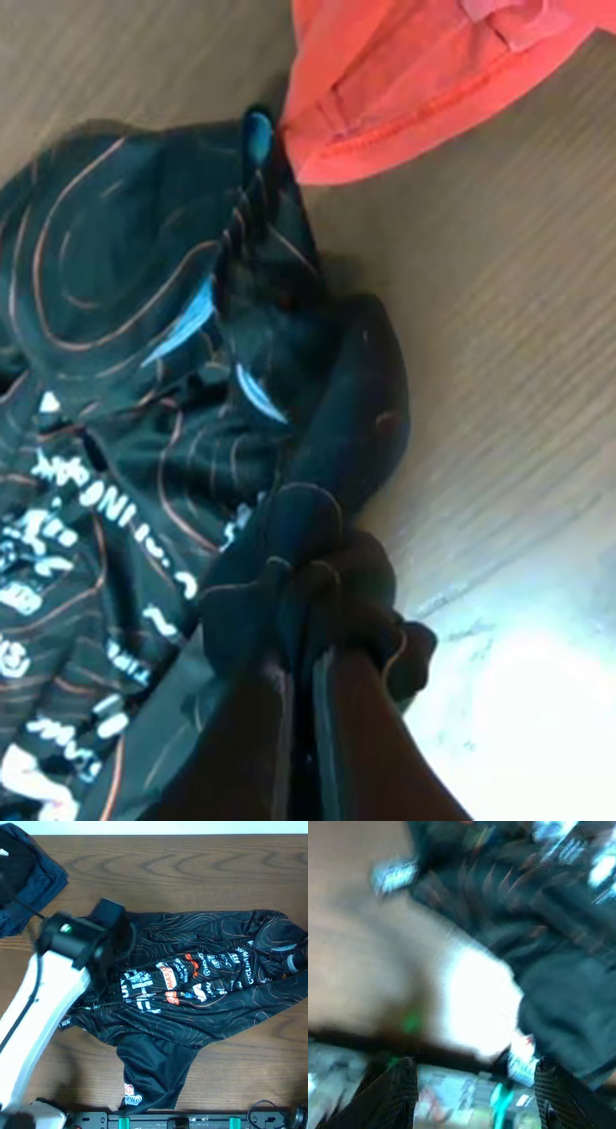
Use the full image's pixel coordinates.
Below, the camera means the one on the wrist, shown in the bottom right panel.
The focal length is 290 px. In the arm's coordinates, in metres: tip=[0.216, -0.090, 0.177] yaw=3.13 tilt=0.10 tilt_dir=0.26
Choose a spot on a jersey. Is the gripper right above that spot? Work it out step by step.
Jersey: at (606, 962)
Spot straight below the gripper: (495, 912)
Offset right in the image: about 0.108 m
Offset up in the image: about -0.045 m
Image right, in the arm's axes = (cos(yaw), sin(yaw)) = (cos(3.13), sin(3.13)) = (-1.000, 0.012)
Image up, in the arm's axes = (-sin(yaw), cos(yaw)) = (-0.012, -1.000)
Move = offset right * image right + offset up * image up = 0.108 * (-1.000, 0.012) + (-0.045) * (-0.012, -1.000) = (-0.107, 0.046) m
New position = tip + move = (0.216, -0.090) + (-0.107, 0.046) = (0.109, -0.044) m
Length of the move = sqrt((-0.107)^2 + 0.046^2) = 0.116 m
Lined up (within 0.02 m)? 0.116 >= 0.02, so no
